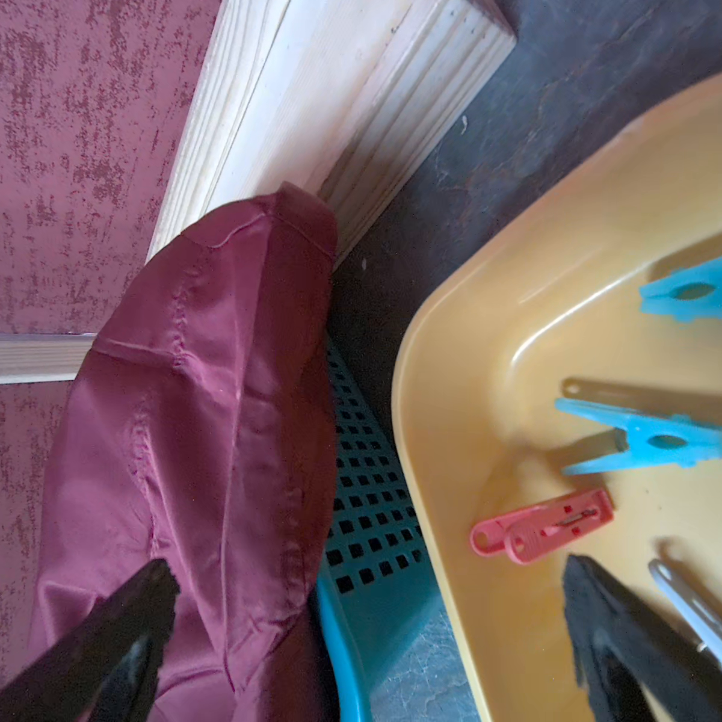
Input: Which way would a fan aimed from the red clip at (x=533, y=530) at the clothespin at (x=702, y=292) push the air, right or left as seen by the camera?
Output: Right
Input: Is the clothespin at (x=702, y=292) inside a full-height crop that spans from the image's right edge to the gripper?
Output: Yes
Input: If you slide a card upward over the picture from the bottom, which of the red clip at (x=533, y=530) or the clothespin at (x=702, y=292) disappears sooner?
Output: The red clip
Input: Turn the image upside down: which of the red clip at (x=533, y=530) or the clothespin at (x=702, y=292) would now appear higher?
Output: The red clip
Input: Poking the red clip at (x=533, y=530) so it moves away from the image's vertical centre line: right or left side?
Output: Left
